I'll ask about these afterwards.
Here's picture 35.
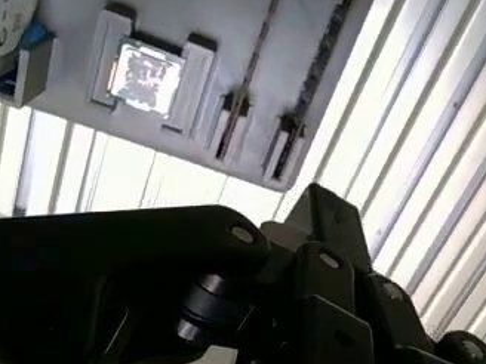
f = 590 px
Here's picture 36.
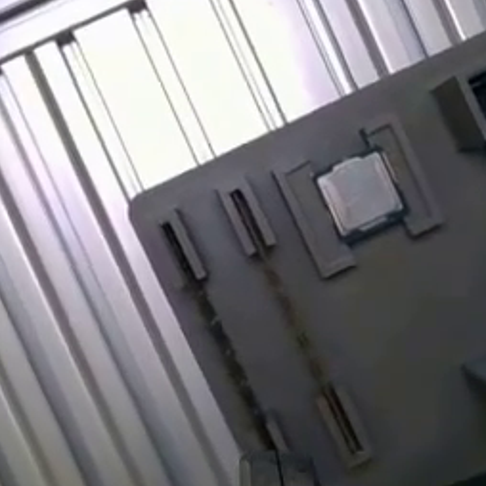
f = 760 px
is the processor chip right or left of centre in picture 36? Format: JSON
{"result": "right"}
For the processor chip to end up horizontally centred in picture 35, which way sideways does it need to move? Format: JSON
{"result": "right"}
